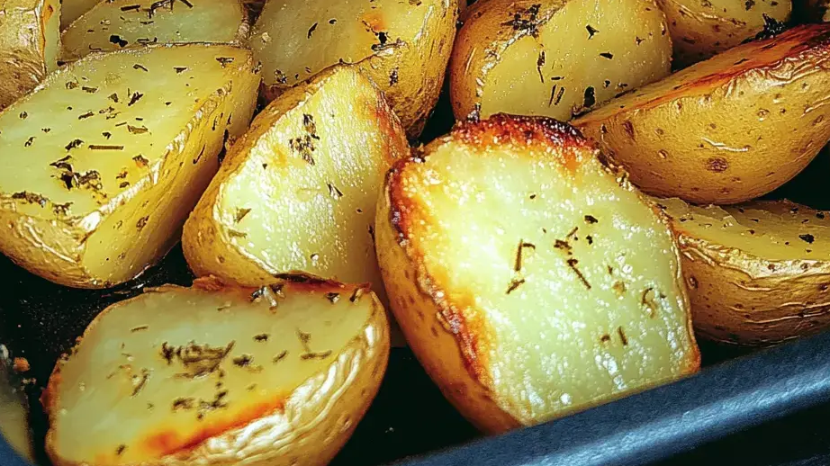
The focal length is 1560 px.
Q: Estimate depth: the potato wedge @ 215,390. I need it in centimeters. A rough figure will do.
A: Maybe 28 centimetres.
